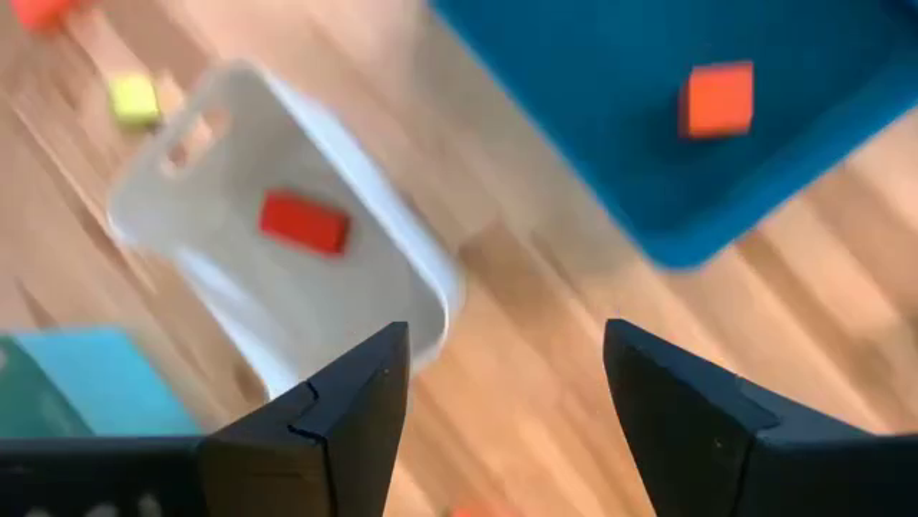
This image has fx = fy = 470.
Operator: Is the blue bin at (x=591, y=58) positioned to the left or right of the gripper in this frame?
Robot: right
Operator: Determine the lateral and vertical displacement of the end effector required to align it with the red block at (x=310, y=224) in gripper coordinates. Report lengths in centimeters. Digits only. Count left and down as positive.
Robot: (12, 3)
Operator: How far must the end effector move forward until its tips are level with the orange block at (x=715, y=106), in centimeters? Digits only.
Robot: 16
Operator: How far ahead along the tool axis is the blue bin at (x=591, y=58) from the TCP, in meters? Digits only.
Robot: 0.21
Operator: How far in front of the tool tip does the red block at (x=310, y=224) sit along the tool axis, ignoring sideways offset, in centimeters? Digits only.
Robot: 21
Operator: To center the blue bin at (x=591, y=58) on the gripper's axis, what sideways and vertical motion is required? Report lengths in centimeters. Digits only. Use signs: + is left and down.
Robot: (-7, -7)
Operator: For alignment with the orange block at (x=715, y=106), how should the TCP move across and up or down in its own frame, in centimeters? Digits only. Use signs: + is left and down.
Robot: (-12, -5)
